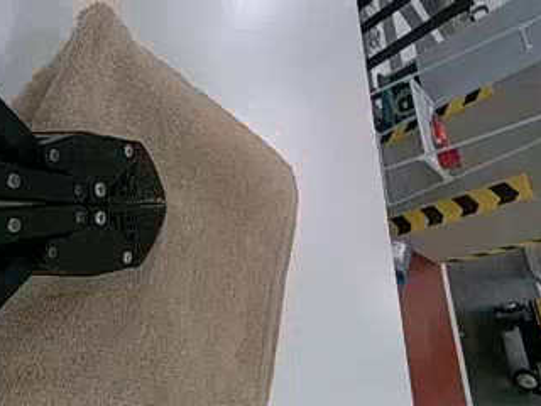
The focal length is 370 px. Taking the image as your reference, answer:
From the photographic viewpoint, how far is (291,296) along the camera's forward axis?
0.28 m

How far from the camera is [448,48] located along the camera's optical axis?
2261 mm

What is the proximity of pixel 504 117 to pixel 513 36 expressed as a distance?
45.1 cm

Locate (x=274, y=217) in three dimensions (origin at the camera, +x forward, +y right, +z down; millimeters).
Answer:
(284, 3, 11)

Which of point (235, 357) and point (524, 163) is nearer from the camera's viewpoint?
point (235, 357)

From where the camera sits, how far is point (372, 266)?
0.39m

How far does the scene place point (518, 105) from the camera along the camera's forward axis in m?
1.89

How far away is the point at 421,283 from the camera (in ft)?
7.96

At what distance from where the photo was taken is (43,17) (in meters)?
0.23

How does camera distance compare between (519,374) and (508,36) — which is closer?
(508,36)

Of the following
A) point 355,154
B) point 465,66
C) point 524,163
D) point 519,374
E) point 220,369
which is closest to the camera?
point 220,369

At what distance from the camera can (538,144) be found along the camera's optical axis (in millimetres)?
1716

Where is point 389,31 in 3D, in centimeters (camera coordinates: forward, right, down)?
(386.7, 128.3, -184.9)

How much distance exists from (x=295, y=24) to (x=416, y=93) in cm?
175.5

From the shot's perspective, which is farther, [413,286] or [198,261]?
[413,286]

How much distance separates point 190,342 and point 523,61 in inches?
94.32

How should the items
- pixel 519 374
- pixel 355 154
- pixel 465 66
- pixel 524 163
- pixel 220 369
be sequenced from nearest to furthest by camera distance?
1. pixel 220 369
2. pixel 355 154
3. pixel 524 163
4. pixel 465 66
5. pixel 519 374

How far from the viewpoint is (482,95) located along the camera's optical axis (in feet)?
6.76

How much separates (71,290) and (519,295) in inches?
214.78

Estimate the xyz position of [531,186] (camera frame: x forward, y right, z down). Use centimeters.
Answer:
(172.6, 128.0, -7.9)

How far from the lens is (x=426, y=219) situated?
2.07 m

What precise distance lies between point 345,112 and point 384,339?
0.898ft

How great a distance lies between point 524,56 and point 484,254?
4.193 feet
